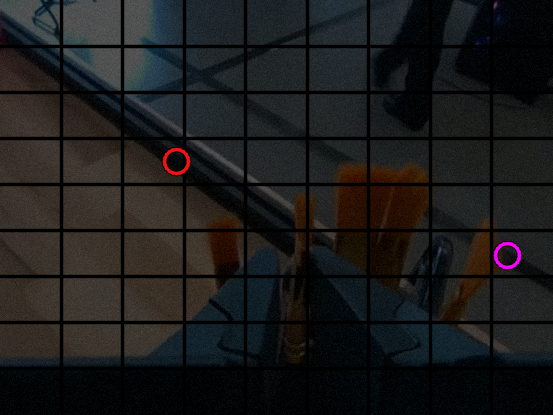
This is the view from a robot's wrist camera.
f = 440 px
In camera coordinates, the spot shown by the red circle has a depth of 0.35 m.
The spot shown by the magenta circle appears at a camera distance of 1.50 m.
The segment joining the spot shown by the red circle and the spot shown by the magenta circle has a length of 1.45 m.
